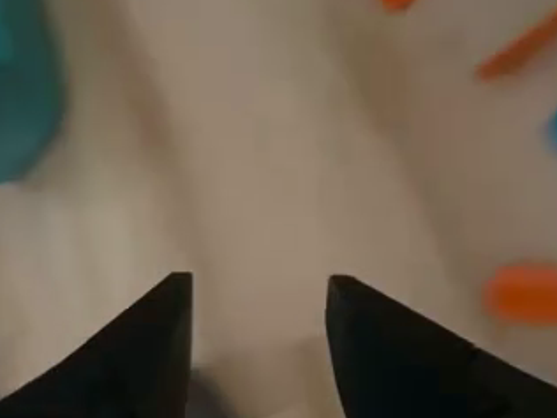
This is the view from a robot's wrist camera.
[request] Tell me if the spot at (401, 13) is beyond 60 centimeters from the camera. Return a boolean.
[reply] False
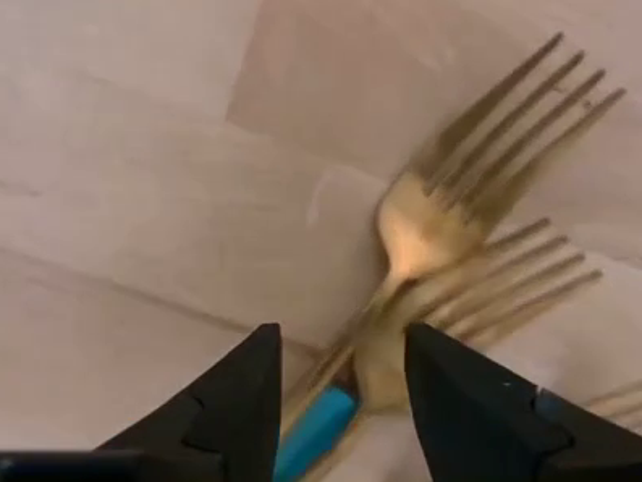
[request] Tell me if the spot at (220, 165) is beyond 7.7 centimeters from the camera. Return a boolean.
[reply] True
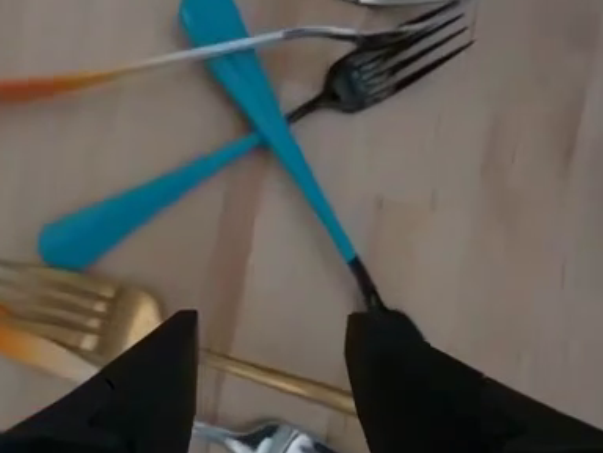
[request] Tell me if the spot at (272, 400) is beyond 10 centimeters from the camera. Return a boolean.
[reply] True
